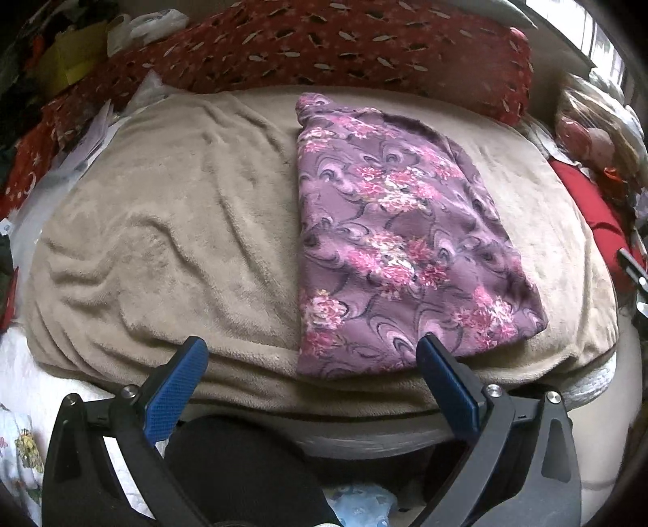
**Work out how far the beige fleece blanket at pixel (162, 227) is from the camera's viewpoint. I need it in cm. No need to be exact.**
21 centimetres from the camera.

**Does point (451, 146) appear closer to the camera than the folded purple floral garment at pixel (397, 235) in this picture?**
No

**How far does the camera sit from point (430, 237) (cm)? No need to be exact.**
Maybe 19 centimetres.

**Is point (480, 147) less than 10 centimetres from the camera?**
No

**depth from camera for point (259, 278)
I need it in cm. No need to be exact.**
Depth: 20 centimetres.

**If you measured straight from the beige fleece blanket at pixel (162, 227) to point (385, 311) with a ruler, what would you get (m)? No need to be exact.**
Around 0.22 metres, point to point.

